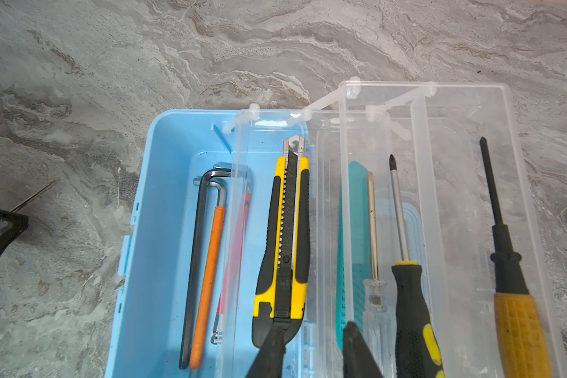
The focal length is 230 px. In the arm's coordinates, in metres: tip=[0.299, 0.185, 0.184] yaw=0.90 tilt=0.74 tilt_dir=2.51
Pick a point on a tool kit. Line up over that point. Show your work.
Tool kit: at (404, 288)
Spot straight below the gripper: (310, 305)
Gap right in the image ≈ 0.060 m
Gap up in the image ≈ 0.016 m
Image right, in the arm's axes = (cos(yaw), sin(yaw)) = (cos(0.90), sin(0.90)) = (0.622, 0.783)
Image up, in the arm's axes = (-sin(yaw), cos(yaw)) = (-0.783, 0.622)
Move = gap right · image right + gap up · image up = 0.060 · (0.622, 0.783) + 0.016 · (-0.783, 0.622) = (0.025, 0.057) m
Goal = tip + move = (0.299, 0.185) + (0.025, 0.057) = (0.324, 0.242) m
Distance to move = √(0.025² + 0.057²) = 0.062 m
Already lined up (within 0.02 m)? 0.062 ≥ 0.02, so no
